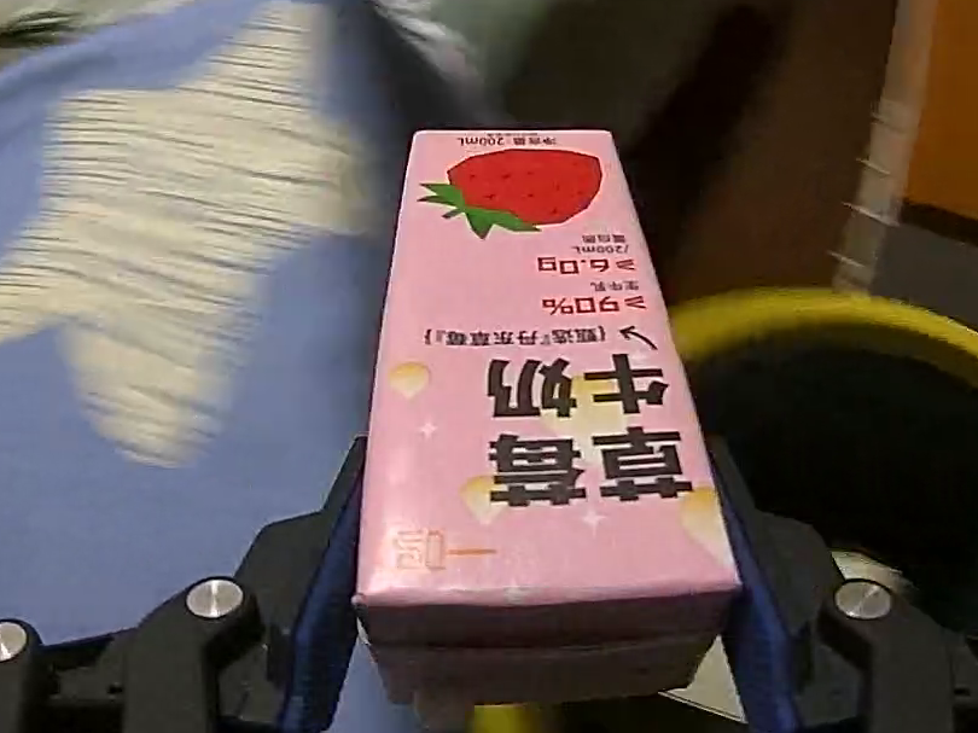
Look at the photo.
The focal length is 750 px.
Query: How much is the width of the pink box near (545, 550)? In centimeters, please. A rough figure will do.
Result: 5 cm.
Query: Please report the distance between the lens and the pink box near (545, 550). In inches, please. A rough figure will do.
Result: 3 in.
